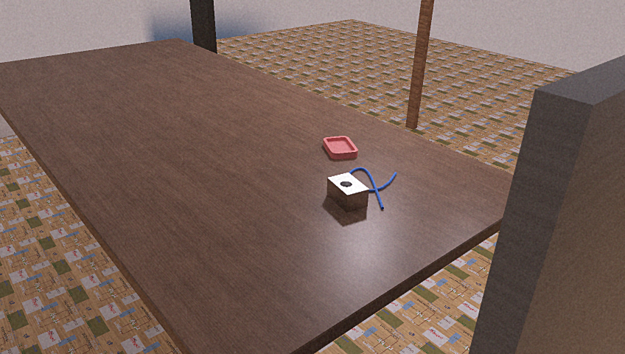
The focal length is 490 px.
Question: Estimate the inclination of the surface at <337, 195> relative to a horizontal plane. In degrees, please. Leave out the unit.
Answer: 90

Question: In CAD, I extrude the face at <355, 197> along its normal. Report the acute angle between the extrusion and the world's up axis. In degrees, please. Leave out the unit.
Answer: 89

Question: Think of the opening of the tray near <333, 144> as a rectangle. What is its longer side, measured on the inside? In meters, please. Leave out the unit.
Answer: 0.08

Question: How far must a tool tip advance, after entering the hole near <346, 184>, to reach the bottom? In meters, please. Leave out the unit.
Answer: 0.01

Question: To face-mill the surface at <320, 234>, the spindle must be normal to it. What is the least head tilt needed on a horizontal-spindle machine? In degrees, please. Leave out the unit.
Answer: 90

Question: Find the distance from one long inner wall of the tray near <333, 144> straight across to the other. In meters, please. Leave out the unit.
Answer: 0.05

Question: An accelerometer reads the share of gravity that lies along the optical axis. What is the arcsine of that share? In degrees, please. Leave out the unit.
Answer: 29

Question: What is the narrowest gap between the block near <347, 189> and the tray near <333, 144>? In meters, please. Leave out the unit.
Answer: 0.14

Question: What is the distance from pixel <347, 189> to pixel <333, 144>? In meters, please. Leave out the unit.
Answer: 0.28

